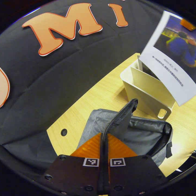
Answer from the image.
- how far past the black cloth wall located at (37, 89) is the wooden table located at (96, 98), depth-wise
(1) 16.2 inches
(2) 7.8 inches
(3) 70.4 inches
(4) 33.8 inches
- (2)
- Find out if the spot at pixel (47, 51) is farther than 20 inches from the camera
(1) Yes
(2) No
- (2)
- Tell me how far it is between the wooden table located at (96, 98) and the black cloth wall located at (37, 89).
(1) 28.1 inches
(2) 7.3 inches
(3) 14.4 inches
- (3)
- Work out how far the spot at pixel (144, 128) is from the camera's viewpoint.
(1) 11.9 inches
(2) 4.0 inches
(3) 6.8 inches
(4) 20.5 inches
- (1)
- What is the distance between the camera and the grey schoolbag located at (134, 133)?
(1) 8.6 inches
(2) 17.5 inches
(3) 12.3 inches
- (3)
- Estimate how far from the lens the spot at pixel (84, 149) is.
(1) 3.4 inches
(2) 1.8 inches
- (1)
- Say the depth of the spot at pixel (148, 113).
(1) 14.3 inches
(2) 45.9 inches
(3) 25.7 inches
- (1)
